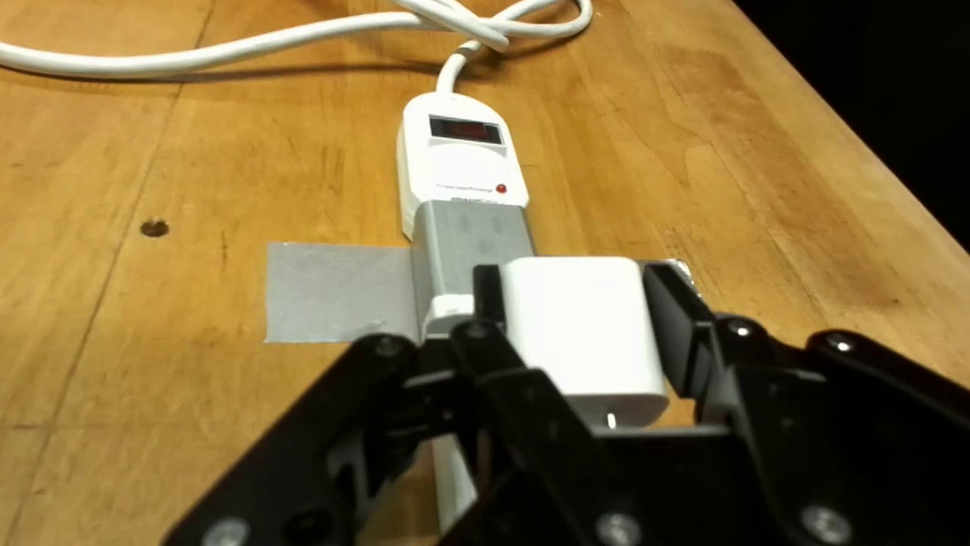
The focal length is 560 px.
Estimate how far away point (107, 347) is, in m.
0.173
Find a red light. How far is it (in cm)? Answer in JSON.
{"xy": [502, 187], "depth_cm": 22.8}
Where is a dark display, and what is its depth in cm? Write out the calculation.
Position in the image: (464, 130)
Endpoints: (430, 125), (499, 134)
Size in the image = sqrt((499 - 430)^2 + (134 - 125)^2) = 70 px
True size ≈ 3.1 cm
Depth = focal length * true size / size in the image = 560 * 3.1 / 70 = 24.8 cm
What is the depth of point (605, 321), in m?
0.144
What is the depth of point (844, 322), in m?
0.274
